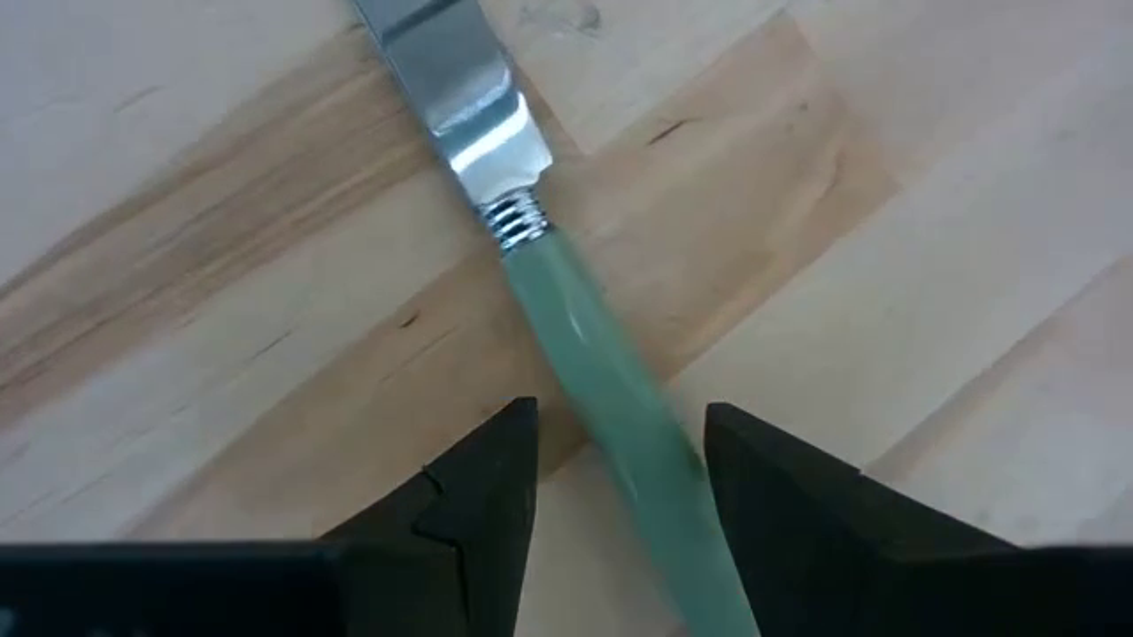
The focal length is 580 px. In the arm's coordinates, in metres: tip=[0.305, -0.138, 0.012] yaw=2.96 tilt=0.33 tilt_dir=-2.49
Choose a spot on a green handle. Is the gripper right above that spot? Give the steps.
Green handle: at (608, 381)
Going straight down, the gripper lands at: (624, 424)
Offset right in the image ≈ -0.005 m
Offset up in the image ≈ 0.009 m
Image right, in the arm's axes = (cos(yaw), sin(yaw)) = (cos(2.96), sin(2.96)) = (-0.984, 0.181)
Image up, in the arm's axes = (-sin(yaw), cos(yaw)) = (-0.181, -0.984)
Move = offset right × image right + offset up × image up = -0.005 × (-0.984, 0.181) + 0.009 × (-0.181, -0.984) = (0.003, -0.010) m
Target = tip + move = (0.305, -0.138) + (0.003, -0.010) = (0.308, -0.148) m
Distance to move = √(0.003² + (-0.010)²) = 0.010 m
Lined up (within 0.02 m)? 0.010 < 0.02, so yes
